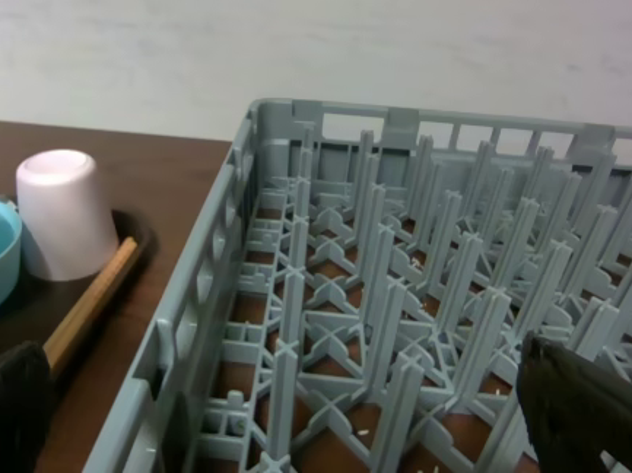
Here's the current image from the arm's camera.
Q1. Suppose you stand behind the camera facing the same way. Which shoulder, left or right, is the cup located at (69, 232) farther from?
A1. right

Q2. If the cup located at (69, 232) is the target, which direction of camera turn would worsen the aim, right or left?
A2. right

